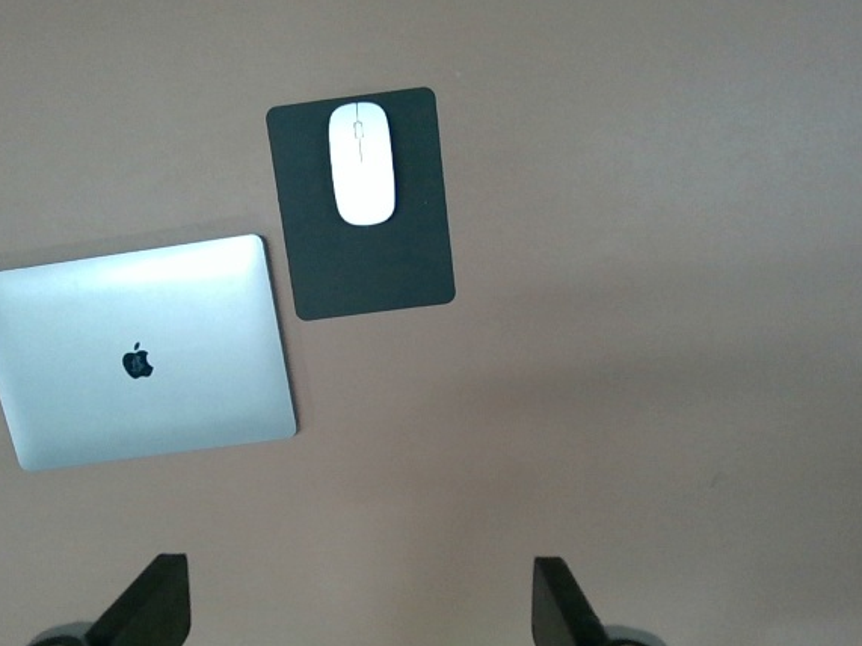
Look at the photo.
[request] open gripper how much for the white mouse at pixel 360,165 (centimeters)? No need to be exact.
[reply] about 6 cm
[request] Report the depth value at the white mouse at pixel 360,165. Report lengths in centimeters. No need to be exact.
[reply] about 55 cm
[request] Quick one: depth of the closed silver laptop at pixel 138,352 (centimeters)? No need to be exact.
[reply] about 60 cm
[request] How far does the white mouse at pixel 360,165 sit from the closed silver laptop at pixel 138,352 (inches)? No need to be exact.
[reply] about 12 in
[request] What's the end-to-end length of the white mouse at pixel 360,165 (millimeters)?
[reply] about 112 mm
